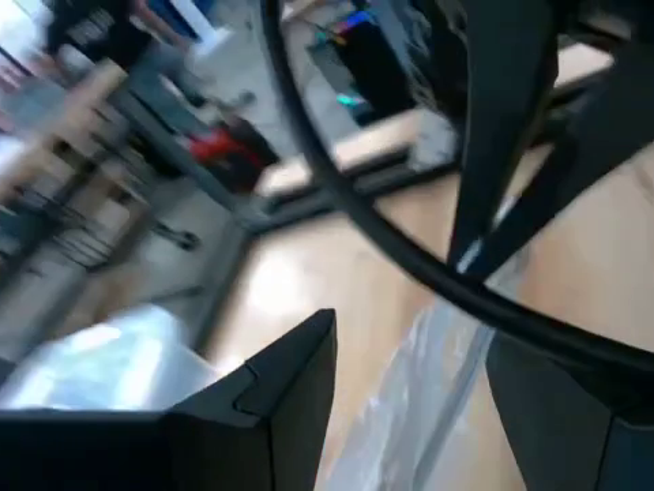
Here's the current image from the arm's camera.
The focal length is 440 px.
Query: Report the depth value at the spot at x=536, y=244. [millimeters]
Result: Roughly 378 mm from the viewpoint.
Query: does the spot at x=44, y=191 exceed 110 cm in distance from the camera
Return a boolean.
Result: True
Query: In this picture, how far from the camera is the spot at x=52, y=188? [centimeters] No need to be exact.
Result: Estimated at 231 cm.
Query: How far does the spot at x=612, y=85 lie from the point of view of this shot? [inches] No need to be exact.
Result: Maybe 3 in.
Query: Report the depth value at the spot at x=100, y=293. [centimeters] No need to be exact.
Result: 215 cm, roughly.
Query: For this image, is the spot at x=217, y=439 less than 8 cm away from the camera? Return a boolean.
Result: True
